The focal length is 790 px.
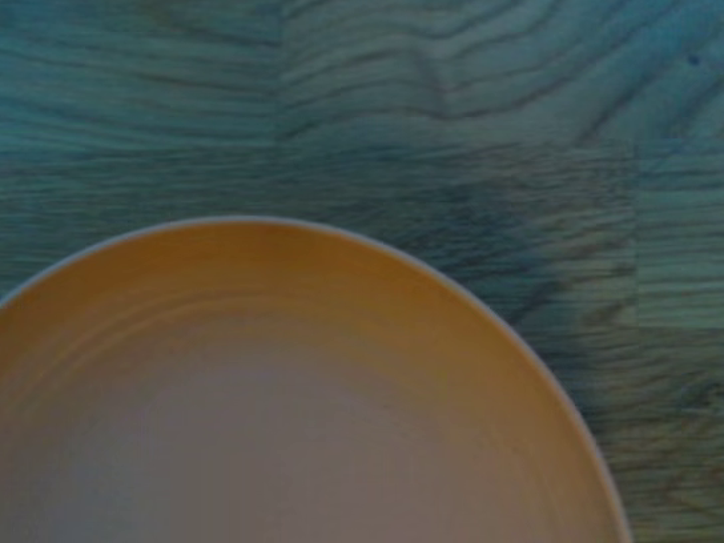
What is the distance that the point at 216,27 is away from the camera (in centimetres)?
23.6

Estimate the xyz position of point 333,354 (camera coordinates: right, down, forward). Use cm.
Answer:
(-0.8, 2.2, 21.0)

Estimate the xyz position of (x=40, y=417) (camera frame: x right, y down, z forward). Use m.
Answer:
(-0.087, 0.039, 0.217)

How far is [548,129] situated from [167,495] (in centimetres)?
14.3

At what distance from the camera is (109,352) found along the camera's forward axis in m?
0.217

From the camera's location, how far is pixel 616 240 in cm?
21.5

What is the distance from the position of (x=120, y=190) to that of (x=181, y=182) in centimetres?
1.9

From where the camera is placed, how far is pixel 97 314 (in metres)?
0.215

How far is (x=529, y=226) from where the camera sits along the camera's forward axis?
0.218 m

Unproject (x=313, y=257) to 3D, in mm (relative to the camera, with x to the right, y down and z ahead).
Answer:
(-13, -4, 205)

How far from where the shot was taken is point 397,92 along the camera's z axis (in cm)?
22.7

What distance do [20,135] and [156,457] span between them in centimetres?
10.6

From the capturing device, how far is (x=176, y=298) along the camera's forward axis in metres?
0.214

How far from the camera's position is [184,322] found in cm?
21.5

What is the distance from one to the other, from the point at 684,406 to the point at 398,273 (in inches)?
3.20

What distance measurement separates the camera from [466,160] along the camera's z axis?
0.223m

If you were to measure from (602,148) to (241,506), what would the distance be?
13.6 cm

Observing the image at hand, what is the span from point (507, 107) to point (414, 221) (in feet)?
0.134
